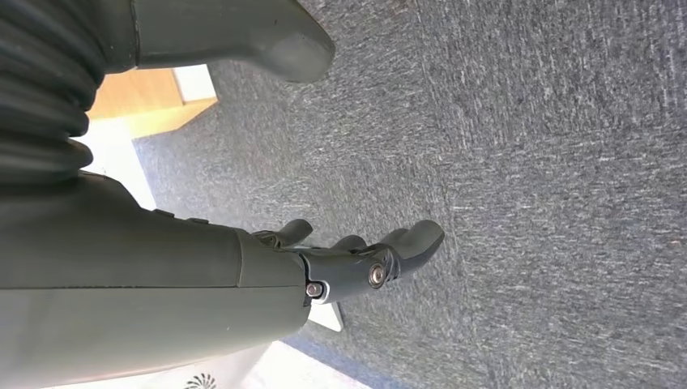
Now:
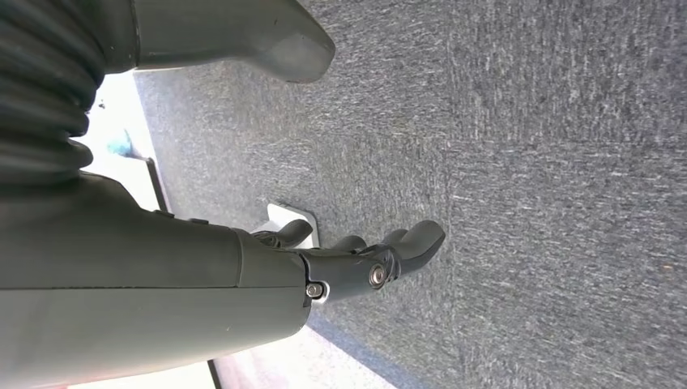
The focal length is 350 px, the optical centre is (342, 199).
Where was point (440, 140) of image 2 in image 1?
[431, 155]
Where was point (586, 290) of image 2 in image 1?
[601, 280]
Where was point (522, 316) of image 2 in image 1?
[543, 318]
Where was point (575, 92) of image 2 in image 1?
[548, 89]
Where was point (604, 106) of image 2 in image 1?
[578, 98]
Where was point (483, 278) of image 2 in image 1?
[497, 285]
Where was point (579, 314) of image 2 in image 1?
[600, 305]
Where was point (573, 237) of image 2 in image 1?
[577, 227]
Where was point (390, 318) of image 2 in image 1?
[411, 344]
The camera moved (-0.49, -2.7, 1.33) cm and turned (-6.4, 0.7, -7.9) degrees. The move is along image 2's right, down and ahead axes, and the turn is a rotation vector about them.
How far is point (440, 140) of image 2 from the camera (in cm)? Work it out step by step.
Same point in image 1: (431, 155)
Lens distortion: small
Without the rotation = (431, 155) rotated by (6.4, -0.7, 7.9) degrees = (436, 128)
Parallax in y = 128 - 140 = -12 px
Pixels from centre = 128 - 199 = -71 px
Depth = (focal length * move down - pixels from centre * move ahead) / parallax = (350 * (-2.7) - (-71) * 1.33) / (-12) = (-945 - (-94.43)) / (-12) = -850.57 / (-12) = 70.9 cm
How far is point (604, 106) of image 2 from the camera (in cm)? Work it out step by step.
Same point in image 1: (578, 98)
Lens distortion: small
Without the rotation = (578, 98) rotated by (6.4, -0.7, 7.9) degrees = (594, 90)
Parallax in y = 90 - 106 = -16 px
Pixels from centre = 90 - 199 = -109 px
Depth = (focal length * move down - pixels from centre * move ahead) / parallax = (350 * (-2.7) - (-109) * 1.33) / (-16) = (-945 - (-144.97)) / (-16) = -800.03 / (-16) = 50.0 cm
